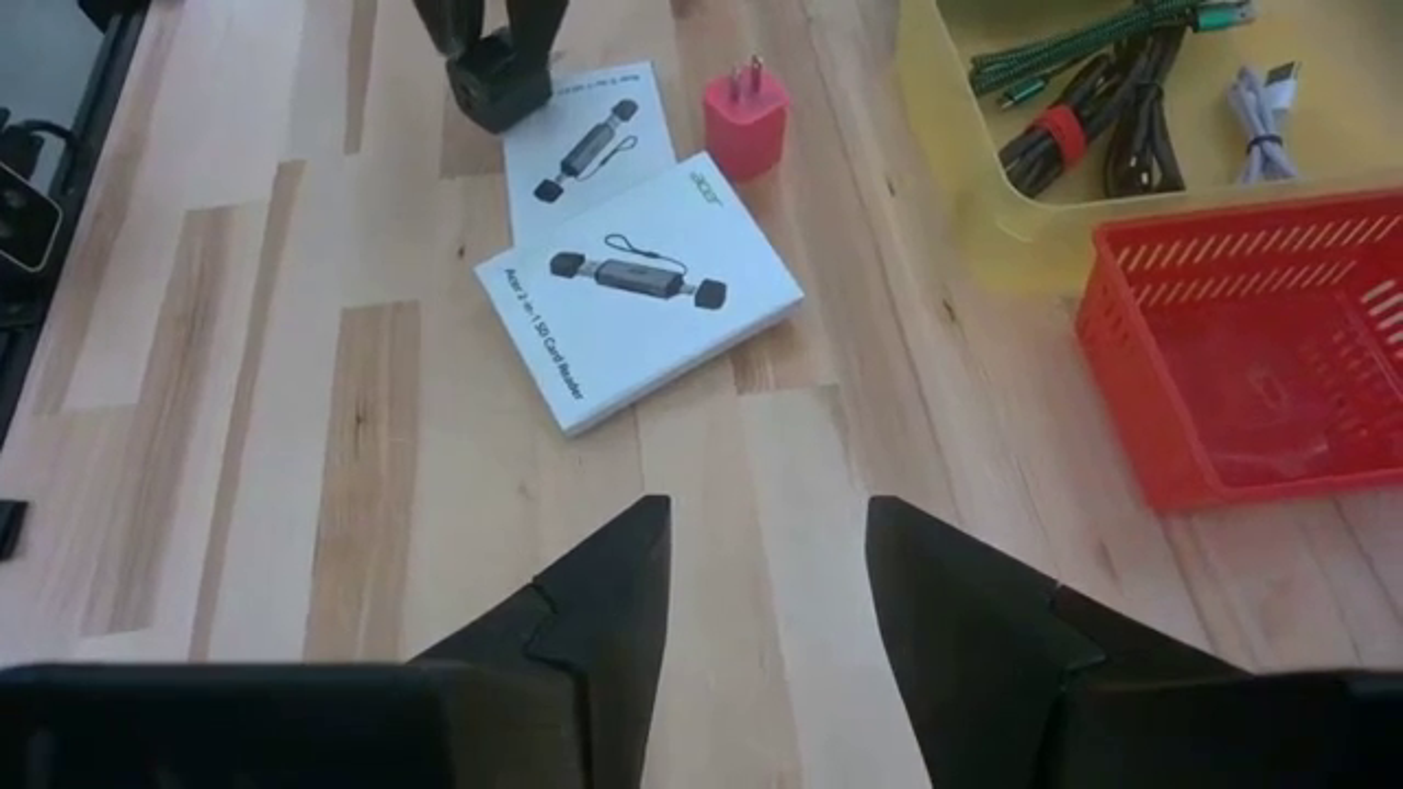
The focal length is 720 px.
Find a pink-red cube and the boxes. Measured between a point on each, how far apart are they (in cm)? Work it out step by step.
Pink-red cube: pixel (748, 128), depth ~ 33.1 cm
Boxes: pixel (636, 286), depth ~ 30.3 cm
Offset in the image plane ~ 9.2 cm
Depth offset = 33.1 - 30.3 = 2.8 cm
Total distance = sqrt(offset in the image plane**2 + depth offset**2) = sqrt(9.2**2 + 2.8**2) = 9.6 cm
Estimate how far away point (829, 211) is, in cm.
35.3
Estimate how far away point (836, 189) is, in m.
0.36
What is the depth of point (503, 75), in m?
0.33
